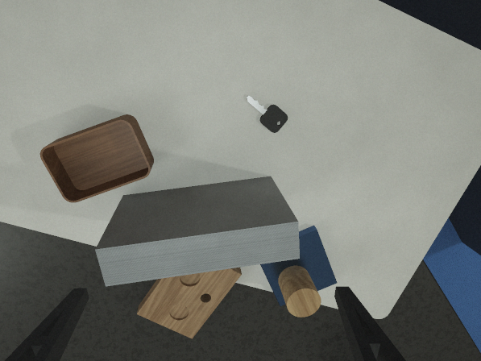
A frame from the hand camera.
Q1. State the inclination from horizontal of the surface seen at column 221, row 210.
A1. 90 degrees

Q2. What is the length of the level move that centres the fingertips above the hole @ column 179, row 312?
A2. 18.8 cm

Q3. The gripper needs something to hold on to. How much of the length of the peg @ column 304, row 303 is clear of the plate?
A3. 4.1 cm

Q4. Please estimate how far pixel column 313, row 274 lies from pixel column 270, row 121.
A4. 17.7 cm

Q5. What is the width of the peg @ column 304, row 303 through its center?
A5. 3.5 cm

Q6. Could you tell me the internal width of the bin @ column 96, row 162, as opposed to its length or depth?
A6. 5.1 cm

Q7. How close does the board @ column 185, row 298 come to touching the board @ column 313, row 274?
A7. 2.2 cm

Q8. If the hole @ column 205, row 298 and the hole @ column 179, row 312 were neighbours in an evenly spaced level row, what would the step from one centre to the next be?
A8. 3.4 cm

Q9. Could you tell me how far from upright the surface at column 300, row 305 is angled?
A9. 90 degrees

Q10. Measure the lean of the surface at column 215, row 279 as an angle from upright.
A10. 90 degrees

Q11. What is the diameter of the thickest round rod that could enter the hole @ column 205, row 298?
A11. 1.2 cm

